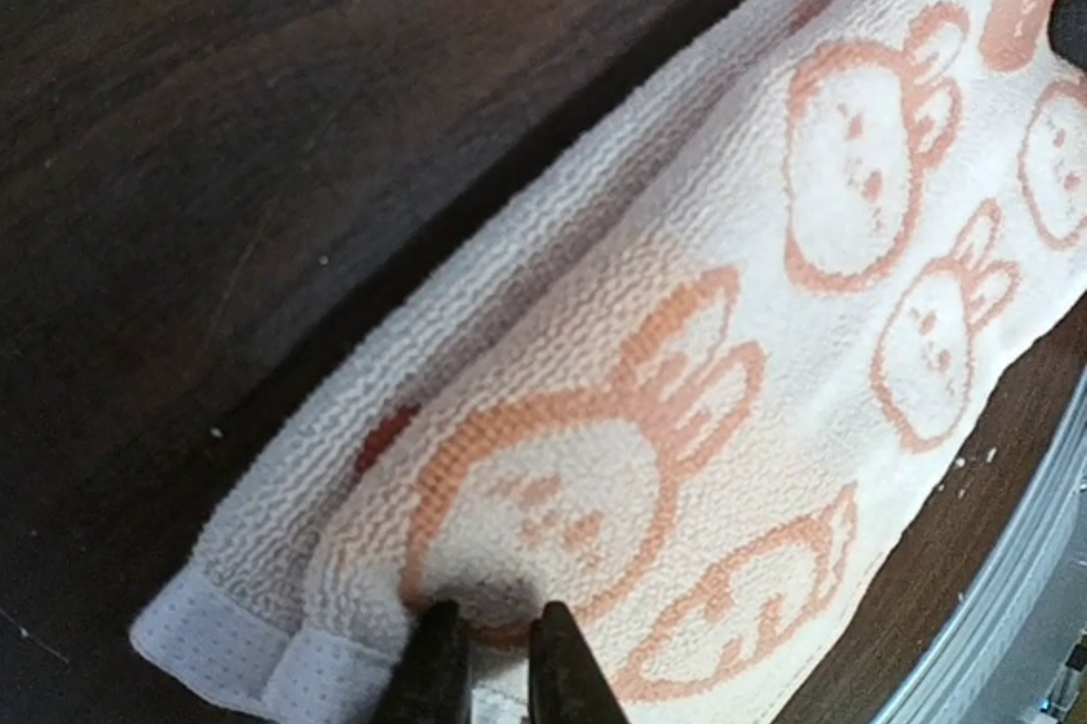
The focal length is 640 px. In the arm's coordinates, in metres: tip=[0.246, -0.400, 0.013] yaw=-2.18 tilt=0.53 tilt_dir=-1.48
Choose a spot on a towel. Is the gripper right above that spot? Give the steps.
Towel: at (673, 402)
Where the gripper would land: (498, 629)
Error right in the image ≈ 0.025 m
Error up in the image ≈ 0.038 m
Image right, in the arm's axes = (cos(yaw), sin(yaw)) = (cos(-2.18), sin(-2.18)) = (-0.572, -0.820)
Image up, in the arm's axes = (-sin(yaw), cos(yaw)) = (0.820, -0.572)
Move = error right * image right + error up * image up = 0.025 * (-0.572, -0.820) + 0.038 * (0.820, -0.572) = (0.017, -0.042) m
New position = tip + move = (0.246, -0.400) + (0.017, -0.042) = (0.263, -0.442) m
Distance to move = sqrt(0.017^2 + (-0.042)^2) = 0.045 m
Lined up (within 0.02 m)? 0.045 >= 0.02, so no
